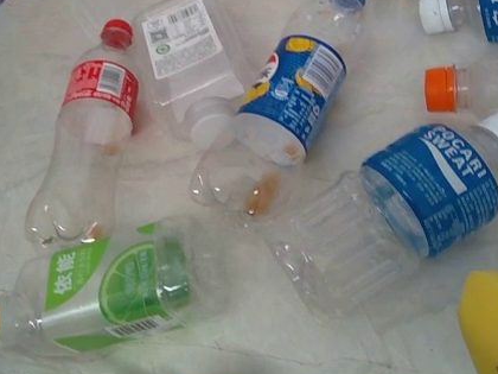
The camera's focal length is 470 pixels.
**Question:** After trading the spots of the blue-capped bottle @ <295, 80> and the green-labelled bottle @ <112, 293>, which way would the blue-capped bottle @ <295, 80> have moved in the picture, left or right?
**Answer:** left

**Question:** Which direction, right or left, do you sweep the red cap @ <117, 33> to get it farther from the gripper, as the camera sees it?
**Answer:** left

**Question:** Of the blue-capped bottle @ <295, 80> or the green-labelled bottle @ <112, 293>, which would a left-moving sweep hit last?
**Answer:** the green-labelled bottle

**Question:** For a grab at the centre of this view, which way should the robot correct to get the red cap @ <117, 33>, left or right?
**Answer:** left

**Question:** If a depth map placed the green-labelled bottle @ <112, 293> at the distance where the red cap @ <117, 33> really is, would the mapped distance for the green-labelled bottle @ <112, 293> be too low or too high?
**Answer:** too high

